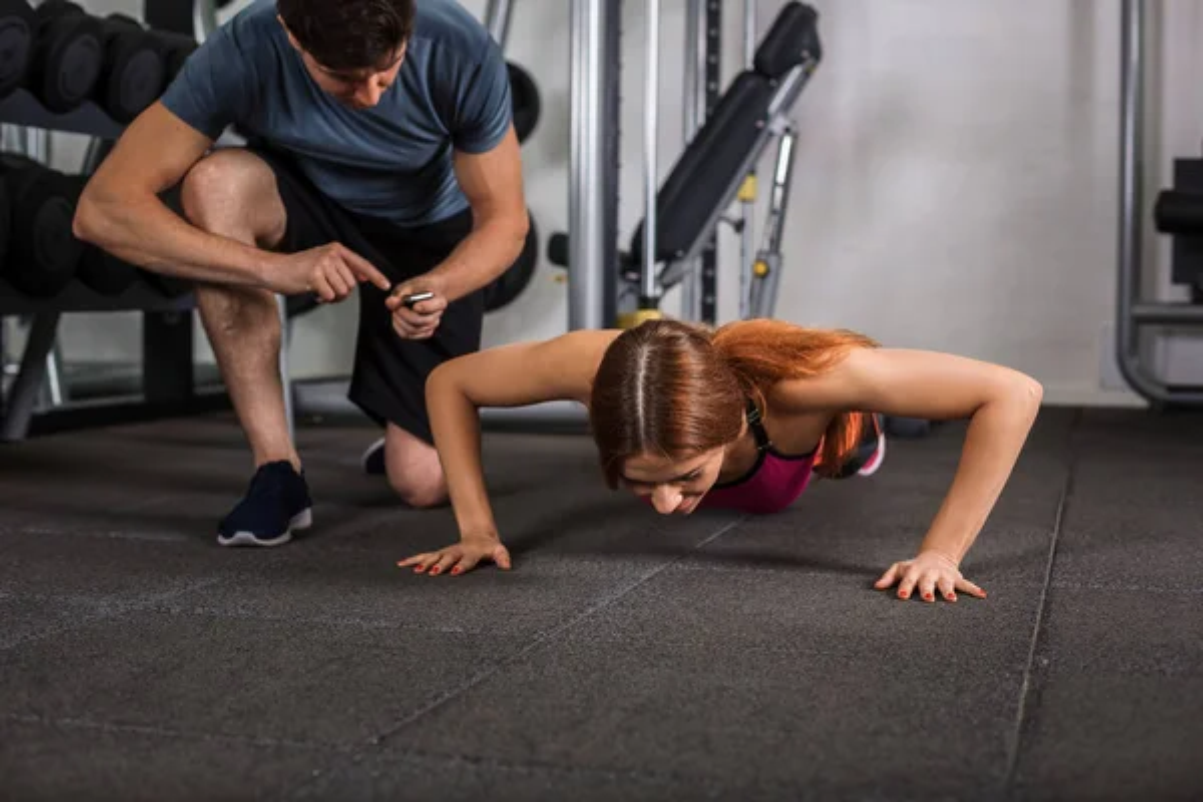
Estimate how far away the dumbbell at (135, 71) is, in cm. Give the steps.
Endpoints: (135, 20), (123, 124)
Actual size ≈ 20.0 cm
Size in the image = sqrt((135 - 123)^2 + (124 - 20)^2) = 105 px
Focal length ≈ 1470 px
Distance from the camera = focal length * actual size / size in the image = 1470 * 20.0 / 105 = 280.0 cm
